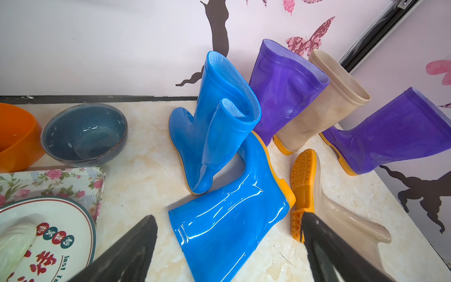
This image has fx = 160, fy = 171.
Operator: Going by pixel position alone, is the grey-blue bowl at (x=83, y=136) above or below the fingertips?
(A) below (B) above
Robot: B
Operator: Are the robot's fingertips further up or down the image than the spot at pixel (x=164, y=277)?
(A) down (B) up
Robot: B
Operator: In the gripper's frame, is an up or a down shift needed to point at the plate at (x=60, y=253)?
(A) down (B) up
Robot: A
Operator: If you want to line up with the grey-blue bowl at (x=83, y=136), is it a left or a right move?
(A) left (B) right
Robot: A
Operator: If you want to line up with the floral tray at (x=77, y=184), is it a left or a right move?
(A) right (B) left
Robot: B
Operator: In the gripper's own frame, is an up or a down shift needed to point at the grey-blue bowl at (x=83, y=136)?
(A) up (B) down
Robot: B
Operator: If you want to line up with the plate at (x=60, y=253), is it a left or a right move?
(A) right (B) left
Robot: B
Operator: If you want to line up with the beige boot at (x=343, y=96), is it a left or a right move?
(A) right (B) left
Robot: A
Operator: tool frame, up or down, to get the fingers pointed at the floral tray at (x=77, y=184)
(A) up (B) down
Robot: B
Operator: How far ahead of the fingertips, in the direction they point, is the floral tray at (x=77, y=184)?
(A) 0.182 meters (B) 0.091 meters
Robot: A
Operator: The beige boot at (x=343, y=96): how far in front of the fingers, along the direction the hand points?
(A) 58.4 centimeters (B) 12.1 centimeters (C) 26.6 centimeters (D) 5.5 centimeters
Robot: C
